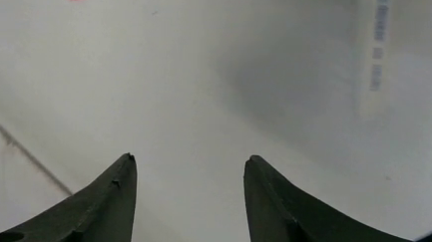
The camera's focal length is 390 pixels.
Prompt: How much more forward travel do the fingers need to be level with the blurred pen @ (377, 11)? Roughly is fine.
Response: It's 60 mm.

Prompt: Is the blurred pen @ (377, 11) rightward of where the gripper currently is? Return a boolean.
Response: true

